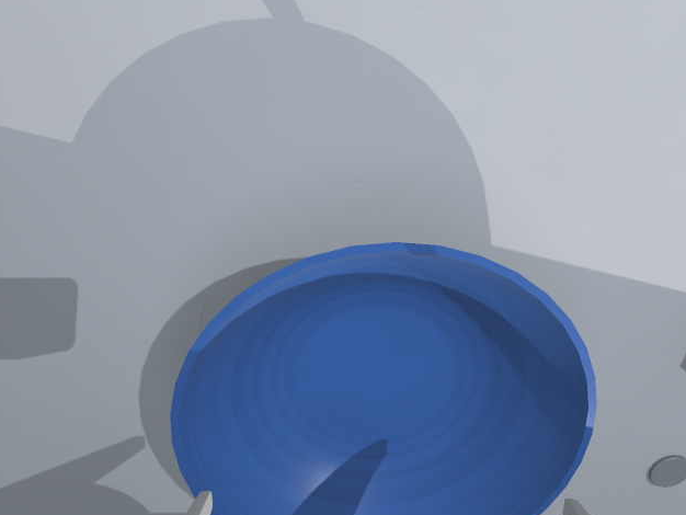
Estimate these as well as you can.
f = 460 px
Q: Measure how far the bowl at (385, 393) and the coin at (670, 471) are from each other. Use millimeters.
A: About 158 mm.
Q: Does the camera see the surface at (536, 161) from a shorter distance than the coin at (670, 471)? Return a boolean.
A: True
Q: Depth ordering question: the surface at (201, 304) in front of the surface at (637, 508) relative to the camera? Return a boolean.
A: True
